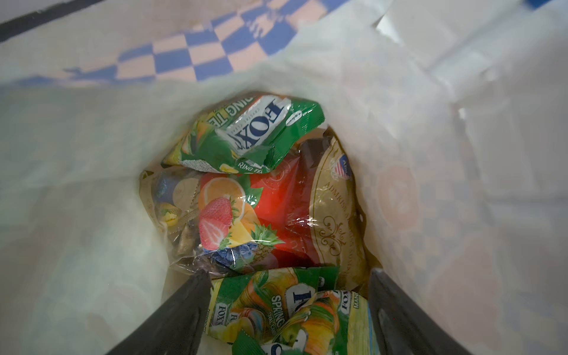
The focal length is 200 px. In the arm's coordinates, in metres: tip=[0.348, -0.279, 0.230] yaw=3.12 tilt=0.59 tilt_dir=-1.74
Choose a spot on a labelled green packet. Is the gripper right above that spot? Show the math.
Labelled green packet: at (241, 138)
Going straight down, the gripper lands at: (276, 237)
Error right in the image ≈ -0.033 m
Error up in the image ≈ 0.086 m
Image right, in the arm's axes = (cos(yaw), sin(yaw)) = (cos(3.12), sin(3.12)) = (-1.000, 0.022)
Image up, in the arm's axes = (-sin(yaw), cos(yaw)) = (-0.022, -1.000)
Move = error right × image right + error up × image up = -0.033 × (-1.000, 0.022) + 0.086 × (-0.022, -1.000) = (0.031, -0.087) m
Goal = tip + move = (0.348, -0.279) + (0.031, -0.087) = (0.379, -0.366) m
Length of the move = √(0.031² + (-0.087)²) = 0.092 m
Lined up (within 0.02 m)? 0.092 ≥ 0.02, so no
